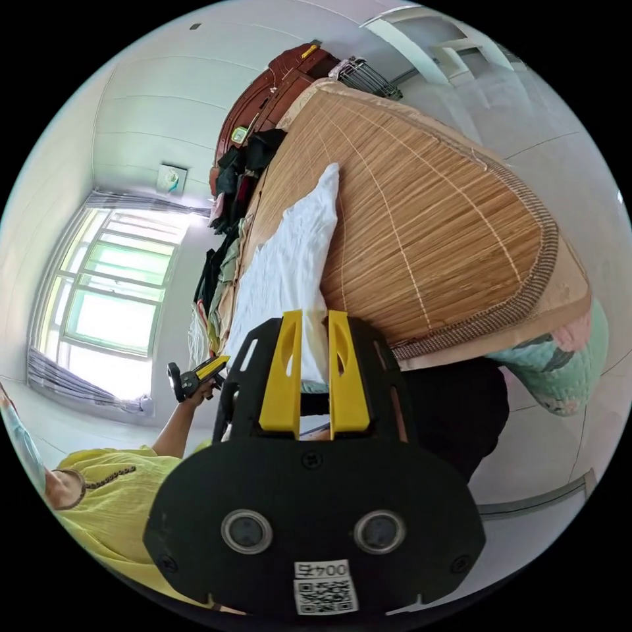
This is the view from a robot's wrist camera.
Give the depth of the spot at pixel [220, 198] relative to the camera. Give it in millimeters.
1481 millimeters
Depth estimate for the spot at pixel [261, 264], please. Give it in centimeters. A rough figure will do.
62 centimeters
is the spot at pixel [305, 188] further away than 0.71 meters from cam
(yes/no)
No
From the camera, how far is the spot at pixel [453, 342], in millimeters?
129 millimeters
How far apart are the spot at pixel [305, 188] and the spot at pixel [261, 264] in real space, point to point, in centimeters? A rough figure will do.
30 centimeters
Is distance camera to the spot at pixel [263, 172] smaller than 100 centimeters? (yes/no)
No
